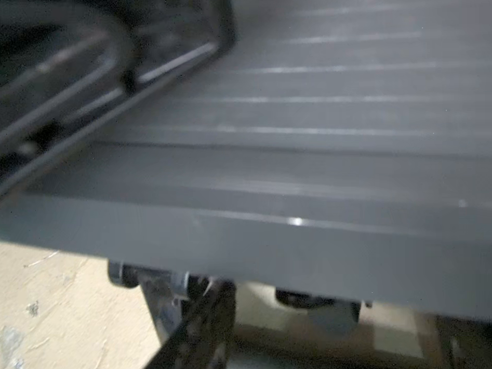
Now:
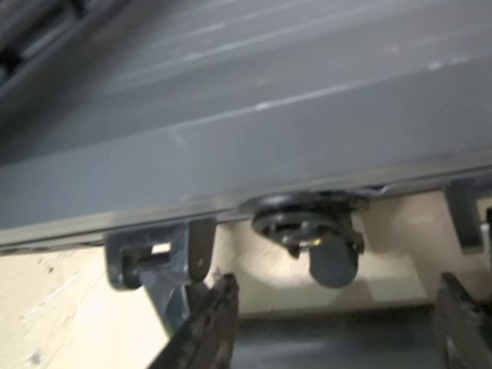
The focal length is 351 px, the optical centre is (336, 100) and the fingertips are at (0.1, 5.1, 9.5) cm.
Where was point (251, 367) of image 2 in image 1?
out of view
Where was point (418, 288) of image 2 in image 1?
[417, 350]
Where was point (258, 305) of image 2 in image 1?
[252, 318]
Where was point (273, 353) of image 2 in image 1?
out of view
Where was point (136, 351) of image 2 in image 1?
[127, 328]
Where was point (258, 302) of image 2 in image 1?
[252, 315]
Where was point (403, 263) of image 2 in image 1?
[406, 317]
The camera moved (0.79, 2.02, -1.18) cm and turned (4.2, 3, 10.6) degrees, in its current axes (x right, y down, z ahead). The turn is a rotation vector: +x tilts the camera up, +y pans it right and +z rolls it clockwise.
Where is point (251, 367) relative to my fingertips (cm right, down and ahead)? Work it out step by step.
Match in image 1: out of view, so can't triangulate
Estimated depth ~ 12.5 cm
Right of the camera ~ -3.0 cm
Down from the camera ~ 8.9 cm
Offset = (right, down, depth) - fingertips = (-3.0, 8.9, 12.5) - (0.1, 5.1, 9.5) = (-3.1, 3.8, 3.0) cm
Between the fingers? no
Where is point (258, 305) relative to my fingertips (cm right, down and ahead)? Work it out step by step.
Match in image 1: (252, 318)
Lens distortion: small
Without the rotation = (252, 318) rotated by (-4.2, -3, -10.6) degrees = (274, 373)
Disparity in y = 373 - 305 = 68 px
Pixels from centre = 373 - 100 = 273 px
Depth = (focal length * move down - pixels from centre * move ahead) / disparity = (351 * 2.02 - 273 * (-1.18)) / 68 = (709.02 - (-322.14)) / 68 = 1031.16 / 68 = 15.2 cm
Right of the camera ~ -3.3 cm
Down from the camera ~ 8.3 cm
Offset = (right, down, depth) - fingertips = (-3.3, 8.3, 15.2) - (0.1, 5.1, 9.5) = (-3.4, 3.2, 5.7) cm
Between the fingers? no
